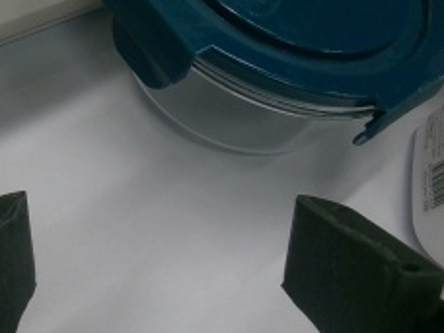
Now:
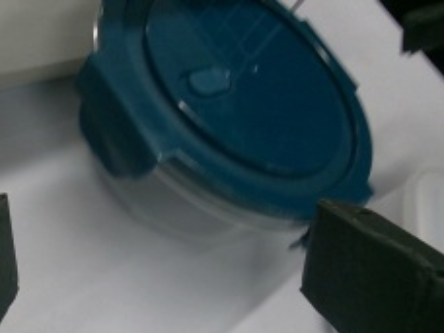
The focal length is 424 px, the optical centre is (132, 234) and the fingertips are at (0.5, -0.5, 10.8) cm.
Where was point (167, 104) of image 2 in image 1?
[203, 2]
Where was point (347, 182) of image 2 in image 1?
[417, 53]
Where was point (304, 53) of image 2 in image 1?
out of view
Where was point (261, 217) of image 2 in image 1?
[321, 107]
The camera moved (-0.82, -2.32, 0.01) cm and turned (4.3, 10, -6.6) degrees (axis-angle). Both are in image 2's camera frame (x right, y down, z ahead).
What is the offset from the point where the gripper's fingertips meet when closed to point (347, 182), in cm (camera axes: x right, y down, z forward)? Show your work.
Match in image 1: (417, 53)
Lens distortion: small
Without the rotation = (417, 53) rotated by (-4.3, -10, 6.6) degrees = (329, 130)
Disparity in y = 130 - 182 = -52 px
Pixels from centre = 130 - 234 = -104 px
Depth = (focal length · move down - pixels from centre · move ahead) / disparity = (424 · (-2.32) - (-104) · 0.01) / (-52) = (-983.68 - (-1.04)) / (-52) = -982.64 / (-52) = 18.9 cm
Right of the camera = (x - centre x) · depth / focal length = (347 - 132) · 18.9 / 424 = 9.6 cm
Down from the camera = (y - centre y) · depth / focal length = (182 - 234) · 18.9 / 424 = -2.3 cm
From the fingertips = (right, down, depth) - fingertips = (9.6, -2.3, 18.9) - (0.5, -0.5, 10.8) = (9.1, -1.8, 8.1) cm
Between the fingers? no
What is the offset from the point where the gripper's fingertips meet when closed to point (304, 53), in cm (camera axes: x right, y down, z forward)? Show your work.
Match in image 1: out of view, so can't triangulate
Depth ≈ 21.9 cm
Right of the camera = (x - centre x) · depth / focal length = (304 - 132) · 21.9 / 424 = 8.9 cm
Down from the camera = (y - centre y) · depth / focal length = (53 - 234) · 21.9 / 424 = -9.3 cm
From the fingertips = (right, down, depth) - fingertips = (8.9, -9.3, 21.9) - (0.5, -0.5, 10.8) = (8.4, -8.8, 11.1) cm
Between the fingers? no
